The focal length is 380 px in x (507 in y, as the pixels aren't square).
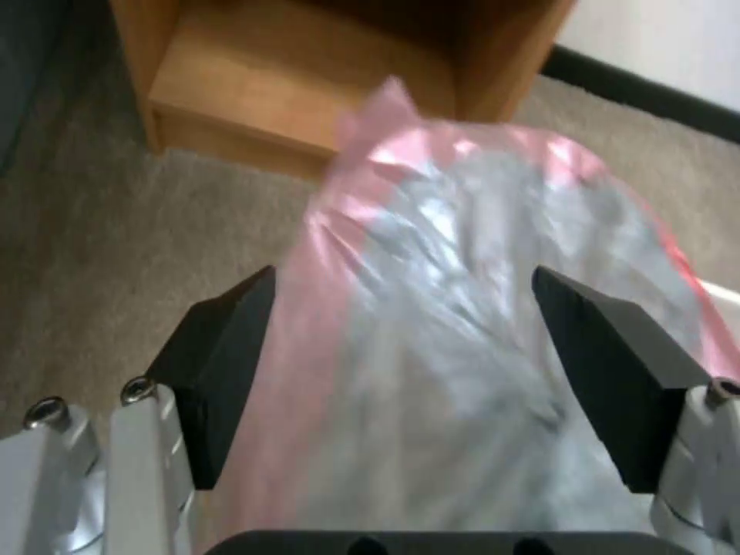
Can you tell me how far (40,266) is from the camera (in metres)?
0.402

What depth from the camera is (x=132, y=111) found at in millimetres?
488

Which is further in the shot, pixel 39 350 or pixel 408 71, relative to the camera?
pixel 408 71

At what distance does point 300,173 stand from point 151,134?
0.182 metres

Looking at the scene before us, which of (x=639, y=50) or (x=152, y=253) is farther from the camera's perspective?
(x=639, y=50)

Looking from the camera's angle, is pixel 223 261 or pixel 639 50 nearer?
pixel 223 261

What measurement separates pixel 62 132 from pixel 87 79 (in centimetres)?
6.8

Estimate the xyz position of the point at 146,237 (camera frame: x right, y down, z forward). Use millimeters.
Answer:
(-262, -35, 441)

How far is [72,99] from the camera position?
0.472 metres

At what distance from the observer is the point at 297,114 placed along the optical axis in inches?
18.42

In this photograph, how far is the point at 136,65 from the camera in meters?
0.387

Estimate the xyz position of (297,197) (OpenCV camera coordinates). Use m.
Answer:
(-0.096, -0.079, 0.507)

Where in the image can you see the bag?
(462, 323)

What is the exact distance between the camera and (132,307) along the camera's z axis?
1.355 feet

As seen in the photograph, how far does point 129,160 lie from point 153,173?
32 mm

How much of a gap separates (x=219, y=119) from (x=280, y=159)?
8.4 cm

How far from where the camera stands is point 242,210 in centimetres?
48.1

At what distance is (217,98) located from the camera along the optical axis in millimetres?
447
